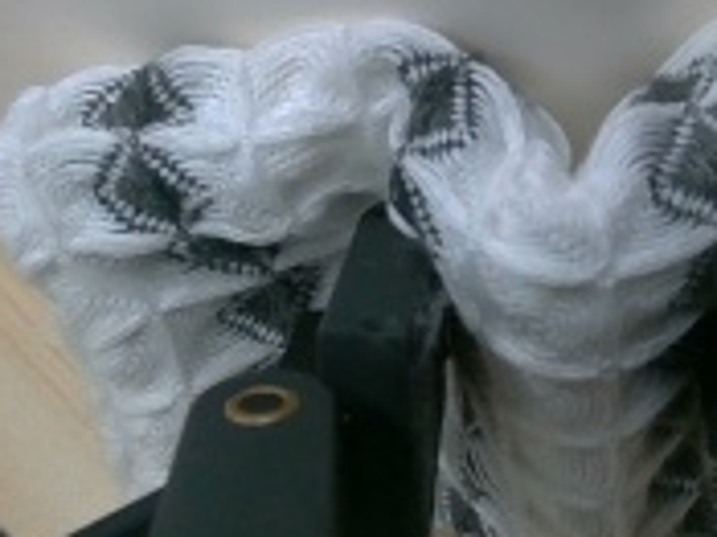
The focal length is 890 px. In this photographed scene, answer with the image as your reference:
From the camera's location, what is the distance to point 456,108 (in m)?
0.084

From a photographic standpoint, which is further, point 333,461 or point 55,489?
point 55,489

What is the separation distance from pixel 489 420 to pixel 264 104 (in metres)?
0.039

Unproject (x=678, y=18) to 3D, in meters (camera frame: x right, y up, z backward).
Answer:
(0.031, 0.025, -0.083)

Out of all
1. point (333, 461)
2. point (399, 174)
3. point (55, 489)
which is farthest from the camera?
point (55, 489)

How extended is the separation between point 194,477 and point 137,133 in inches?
1.64

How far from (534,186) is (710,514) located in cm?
4.7

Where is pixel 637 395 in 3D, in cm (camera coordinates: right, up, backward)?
(2.6, -1.2, -8.3)

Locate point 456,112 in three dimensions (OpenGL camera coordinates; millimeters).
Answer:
(9, 15, -84)

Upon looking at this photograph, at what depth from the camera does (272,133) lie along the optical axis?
89 mm

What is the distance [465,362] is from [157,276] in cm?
3.5

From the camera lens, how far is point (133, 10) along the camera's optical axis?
0.102 m

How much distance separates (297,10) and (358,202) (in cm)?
2.1

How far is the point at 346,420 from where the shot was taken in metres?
0.075

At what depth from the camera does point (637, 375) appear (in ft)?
0.269

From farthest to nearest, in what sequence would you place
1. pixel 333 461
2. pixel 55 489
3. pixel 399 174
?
1. pixel 55 489
2. pixel 399 174
3. pixel 333 461

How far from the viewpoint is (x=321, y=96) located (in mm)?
88

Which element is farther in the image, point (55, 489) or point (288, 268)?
point (55, 489)

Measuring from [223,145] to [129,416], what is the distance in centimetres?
3.9

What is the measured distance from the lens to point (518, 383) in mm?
83

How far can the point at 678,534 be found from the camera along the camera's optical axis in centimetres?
9.8

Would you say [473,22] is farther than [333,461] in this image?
Yes

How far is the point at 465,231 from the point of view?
0.260ft
